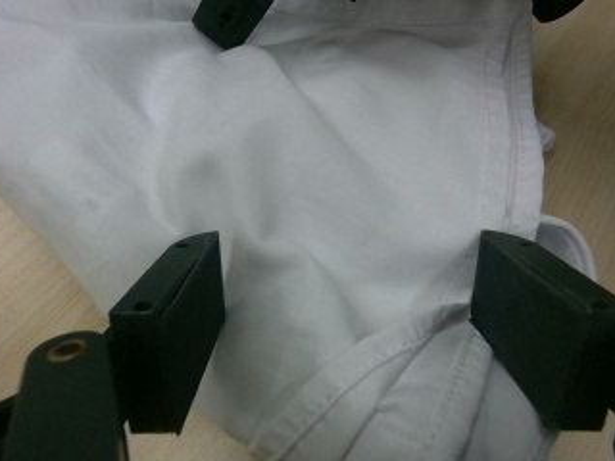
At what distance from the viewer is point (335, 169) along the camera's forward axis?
0.455 ft

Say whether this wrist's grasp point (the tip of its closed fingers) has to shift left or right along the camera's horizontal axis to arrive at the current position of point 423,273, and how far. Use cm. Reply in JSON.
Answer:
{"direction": "right", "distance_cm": 2.0}

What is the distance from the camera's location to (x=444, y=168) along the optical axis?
0.462 ft

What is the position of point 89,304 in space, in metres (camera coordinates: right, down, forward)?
(-0.071, 0.024, 0.137)

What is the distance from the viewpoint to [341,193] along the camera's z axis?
133 mm

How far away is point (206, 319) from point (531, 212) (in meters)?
0.10

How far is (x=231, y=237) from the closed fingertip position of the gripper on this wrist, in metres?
0.04

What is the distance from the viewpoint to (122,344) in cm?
6.9

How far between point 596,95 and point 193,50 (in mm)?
171

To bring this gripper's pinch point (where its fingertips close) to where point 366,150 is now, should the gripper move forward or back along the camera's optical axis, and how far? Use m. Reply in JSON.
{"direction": "forward", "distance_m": 0.038}

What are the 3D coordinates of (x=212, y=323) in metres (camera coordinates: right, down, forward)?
(-0.021, 0.021, 0.094)

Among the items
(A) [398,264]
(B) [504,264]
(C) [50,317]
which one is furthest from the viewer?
(C) [50,317]

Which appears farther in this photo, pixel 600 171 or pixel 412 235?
pixel 600 171

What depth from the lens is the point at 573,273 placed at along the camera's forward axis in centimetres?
7.6

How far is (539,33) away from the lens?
194 millimetres

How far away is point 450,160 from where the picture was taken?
0.14 metres

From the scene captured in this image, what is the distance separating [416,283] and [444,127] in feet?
0.23

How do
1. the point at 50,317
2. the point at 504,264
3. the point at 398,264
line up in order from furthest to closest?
the point at 50,317, the point at 398,264, the point at 504,264

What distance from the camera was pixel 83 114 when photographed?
0.501 feet

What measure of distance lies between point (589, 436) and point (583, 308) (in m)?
0.04

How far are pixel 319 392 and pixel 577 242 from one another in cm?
8.6

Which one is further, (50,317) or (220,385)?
(50,317)

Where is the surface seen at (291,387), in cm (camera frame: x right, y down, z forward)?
(-0.4, 3.6, 9.5)

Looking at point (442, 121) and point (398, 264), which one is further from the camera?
point (442, 121)

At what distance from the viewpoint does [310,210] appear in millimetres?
131

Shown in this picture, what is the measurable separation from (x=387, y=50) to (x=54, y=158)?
135mm

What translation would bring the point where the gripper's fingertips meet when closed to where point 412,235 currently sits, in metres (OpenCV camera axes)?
(0.019, -0.006, 0.008)
